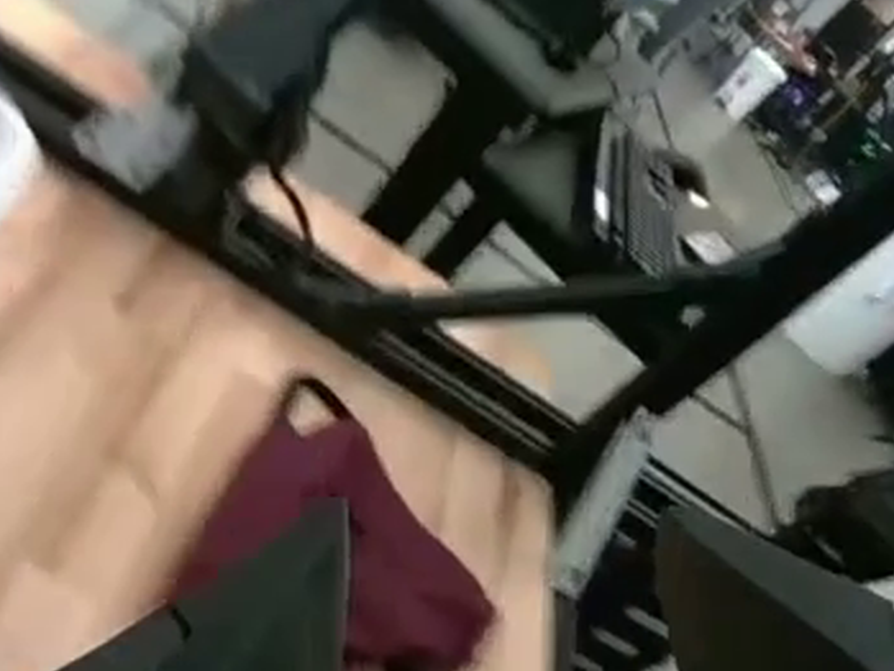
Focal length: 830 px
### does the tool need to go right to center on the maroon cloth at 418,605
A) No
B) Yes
A) No

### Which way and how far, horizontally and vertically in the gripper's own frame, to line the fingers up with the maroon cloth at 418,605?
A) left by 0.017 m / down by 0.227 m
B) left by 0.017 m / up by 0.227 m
A) left by 0.017 m / down by 0.227 m

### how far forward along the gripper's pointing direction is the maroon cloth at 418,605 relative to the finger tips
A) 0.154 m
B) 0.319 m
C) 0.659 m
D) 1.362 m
B) 0.319 m

